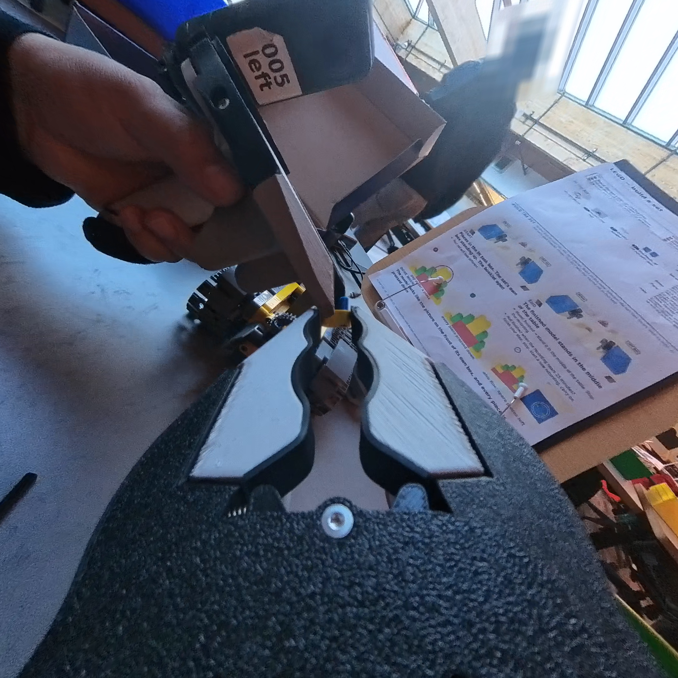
[request] What's the camera's distance to point (x=494, y=451)? In mm, please.
[reply] Approximately 69 mm
[request] Is distance camera to point (x=449, y=45) smaller than 8000 mm?
[reply] Yes
[request] Who's farther from the camera here, point (x=136, y=67) or point (x=1, y=416)?
[reply] Point (x=136, y=67)
[request] How far is point (x=507, y=340) from where the picture was taken? In mm, please.
[reply] Approximately 345 mm
[request] Find the distance between point (x=27, y=110) and the camera. In mm, please.
[reply] Approximately 138 mm
[request] Quick sanity check: point (x=65, y=319) more than 450 mm out from the camera?
[reply] No
[request] Report the point-to-point distance between point (x=136, y=67) and point (x=449, y=45). In mm, please.
[reply] Approximately 6655 mm
[request] Distance from point (x=1, y=416) to point (x=507, y=340)? In mm, please.
[reply] Approximately 423 mm
